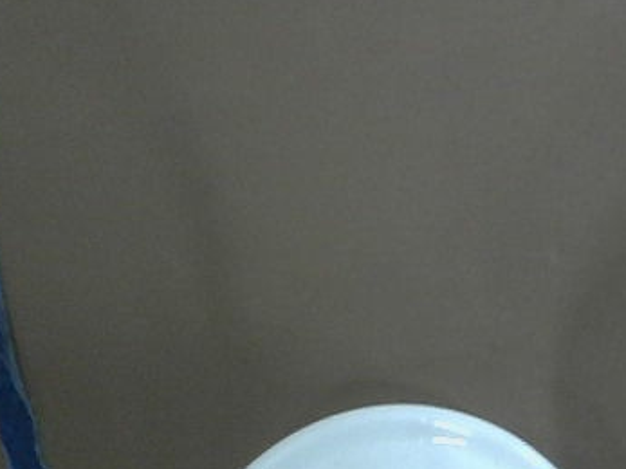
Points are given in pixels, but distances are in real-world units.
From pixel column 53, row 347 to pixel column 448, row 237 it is 119 mm.
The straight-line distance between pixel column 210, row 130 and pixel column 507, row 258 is 97 mm.
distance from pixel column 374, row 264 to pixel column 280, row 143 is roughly 46 mm
